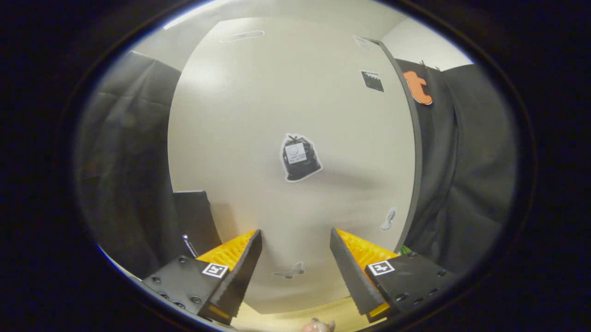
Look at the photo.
Please report the distance between the lens and the surface at column 409, row 236. I need it in centimeters. 70.6
From this vantage point, how far off is the surface at column 425, row 144? I need it in centimeters. 59.9
what is distance of the surface at column 418, row 224 to the camera
I need it in centimeters. 68.1
Guess how far the surface at column 425, row 137 is from the lens. I need it in centimeters. 59.0
